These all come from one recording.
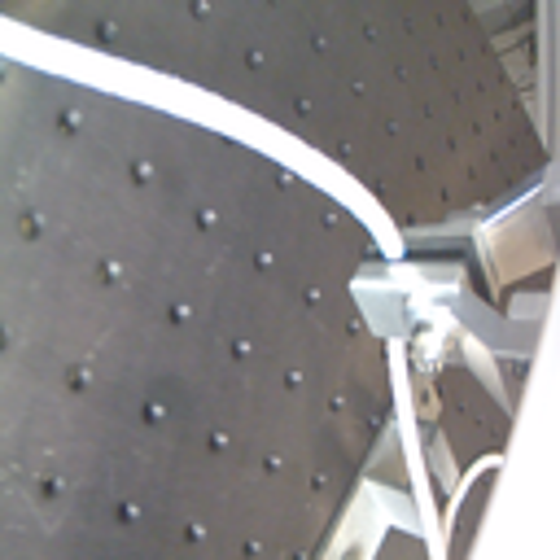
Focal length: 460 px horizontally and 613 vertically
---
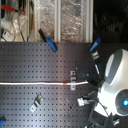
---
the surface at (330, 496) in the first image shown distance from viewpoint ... 18.1 cm.
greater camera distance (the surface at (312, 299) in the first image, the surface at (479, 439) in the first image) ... The surface at (479, 439) in the first image.
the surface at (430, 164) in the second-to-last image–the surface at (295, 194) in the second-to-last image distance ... 9.6 cm.
